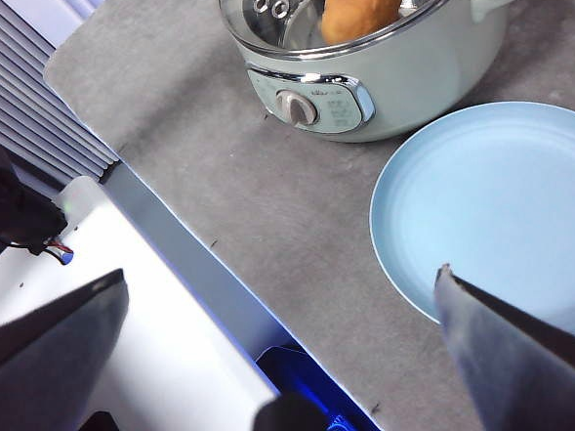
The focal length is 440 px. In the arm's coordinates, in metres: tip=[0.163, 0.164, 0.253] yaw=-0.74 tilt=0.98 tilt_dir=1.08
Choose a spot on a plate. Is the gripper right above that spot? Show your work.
Plate: at (495, 211)
Where the gripper would land: (391, 396)
Error right in the image ≈ 0.100 m
Error up in the image ≈ 0.131 m
Image right, in the arm's axes = (cos(yaw), sin(yaw)) = (cos(-0.74), sin(-0.74)) = (0.738, -0.674)
Image up, in the arm's axes = (-sin(yaw), cos(yaw)) = (0.674, 0.738)
Move = error right × image right + error up × image up = 0.100 × (0.738, -0.674) + 0.131 × (0.674, 0.738) = (0.162, 0.029) m
Target = tip + move = (0.163, 0.164) + (0.162, 0.029) = (0.325, 0.193) m
Distance to move = √(0.162² + 0.029²) = 0.165 m
Lined up (within 0.02 m)? 0.165 ≥ 0.02, so no
